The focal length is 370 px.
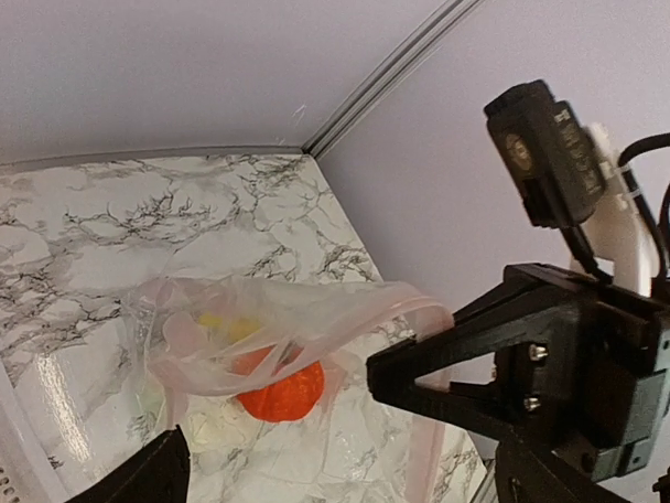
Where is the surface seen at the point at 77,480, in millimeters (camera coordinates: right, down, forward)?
(-230, 201, 232)

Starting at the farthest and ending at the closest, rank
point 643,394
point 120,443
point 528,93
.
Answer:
point 120,443 > point 528,93 > point 643,394

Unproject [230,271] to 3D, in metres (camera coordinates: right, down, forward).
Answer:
(-0.132, 0.026, 0.461)

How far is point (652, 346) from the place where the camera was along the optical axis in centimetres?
8.3

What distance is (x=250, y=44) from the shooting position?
41.5 centimetres

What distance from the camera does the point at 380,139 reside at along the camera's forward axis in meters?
0.66

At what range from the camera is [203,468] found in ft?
1.03

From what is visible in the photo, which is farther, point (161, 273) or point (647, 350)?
point (161, 273)

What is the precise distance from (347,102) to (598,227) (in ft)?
1.98

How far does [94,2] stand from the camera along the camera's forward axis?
244mm

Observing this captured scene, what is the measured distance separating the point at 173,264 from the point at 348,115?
16.85 inches

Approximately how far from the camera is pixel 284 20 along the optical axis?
40.4 cm

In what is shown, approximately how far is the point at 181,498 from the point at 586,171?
0.537 ft

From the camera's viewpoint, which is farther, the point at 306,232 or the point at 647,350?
the point at 306,232

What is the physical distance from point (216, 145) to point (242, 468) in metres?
0.48

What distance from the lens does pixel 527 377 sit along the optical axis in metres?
0.12

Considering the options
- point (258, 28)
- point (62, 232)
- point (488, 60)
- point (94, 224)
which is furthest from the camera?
point (488, 60)

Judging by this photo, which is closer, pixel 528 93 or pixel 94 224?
pixel 528 93

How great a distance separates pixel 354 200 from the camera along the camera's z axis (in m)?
0.72

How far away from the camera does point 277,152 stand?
65.4cm

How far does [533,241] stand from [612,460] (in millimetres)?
482

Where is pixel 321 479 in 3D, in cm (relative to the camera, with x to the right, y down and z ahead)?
(-1.7, 27.1, 38.6)

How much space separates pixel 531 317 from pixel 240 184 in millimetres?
501
